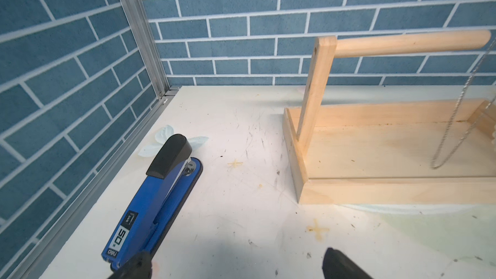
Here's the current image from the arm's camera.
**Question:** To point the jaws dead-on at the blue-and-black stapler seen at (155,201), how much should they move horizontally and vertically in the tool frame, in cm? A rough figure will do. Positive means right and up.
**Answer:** -9, -5

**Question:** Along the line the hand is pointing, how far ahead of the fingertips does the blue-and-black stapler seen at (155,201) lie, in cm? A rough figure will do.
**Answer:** 9

